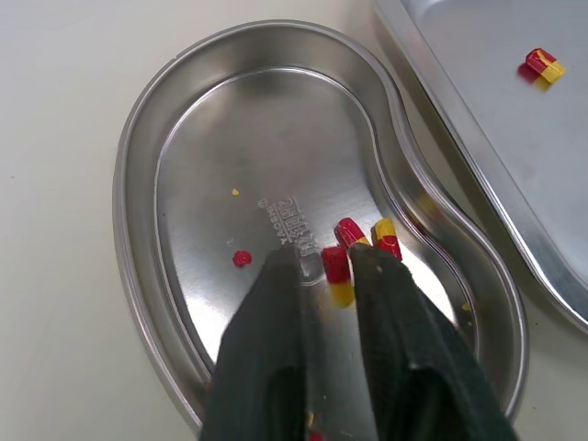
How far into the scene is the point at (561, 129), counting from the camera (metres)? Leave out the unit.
0.164
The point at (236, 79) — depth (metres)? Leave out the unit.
0.171
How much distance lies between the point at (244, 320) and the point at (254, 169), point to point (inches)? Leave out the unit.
4.0
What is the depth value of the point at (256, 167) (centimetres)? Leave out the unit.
16.0
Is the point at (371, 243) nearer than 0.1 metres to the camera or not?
no
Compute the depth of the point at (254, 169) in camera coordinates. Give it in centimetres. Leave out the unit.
16.0
